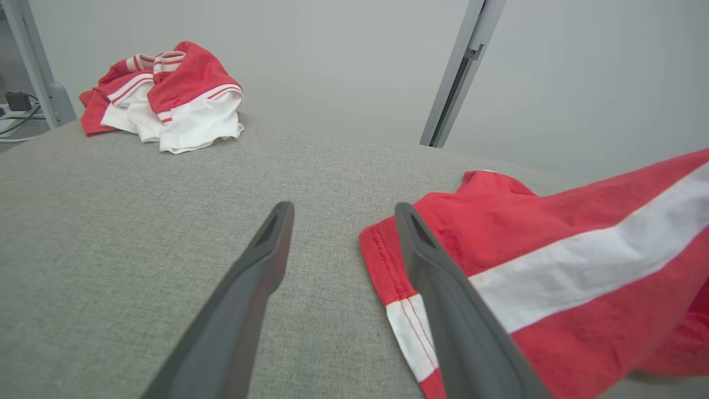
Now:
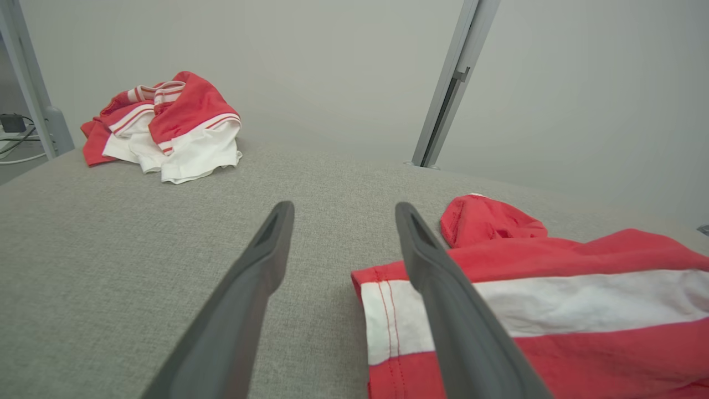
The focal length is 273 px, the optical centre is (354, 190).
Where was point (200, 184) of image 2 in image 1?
[199, 155]
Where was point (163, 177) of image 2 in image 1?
[161, 147]
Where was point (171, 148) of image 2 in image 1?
[171, 118]
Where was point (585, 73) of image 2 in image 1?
[603, 53]
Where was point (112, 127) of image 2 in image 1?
[110, 97]
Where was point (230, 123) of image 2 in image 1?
[231, 94]
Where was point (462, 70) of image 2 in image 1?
[475, 47]
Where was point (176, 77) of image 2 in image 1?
[177, 48]
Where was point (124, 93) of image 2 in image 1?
[123, 61]
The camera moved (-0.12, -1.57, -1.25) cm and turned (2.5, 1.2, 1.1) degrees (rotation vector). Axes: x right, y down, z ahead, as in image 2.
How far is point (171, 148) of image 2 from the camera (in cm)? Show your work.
In image 1: (171, 118)
Lens distortion: small
With the camera's turn undone = (171, 118) rotated by (-2.5, -1.2, -1.1) degrees = (163, 133)
Disparity in y = 133 - 148 = -15 px
Pixels from centre = 133 - 190 = -57 px
Depth = (focal length * move down - pixels from centre * move ahead) / disparity = (273 * (-1.57) - (-57) * (-1.25)) / (-15) = (-428.61 - 71.25) / (-15) = -499.86 / (-15) = 33.3 cm
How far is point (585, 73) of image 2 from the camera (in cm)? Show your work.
In image 1: (603, 53)
Lens distortion: too large to triangulate
Estimated depth: about 63.1 cm
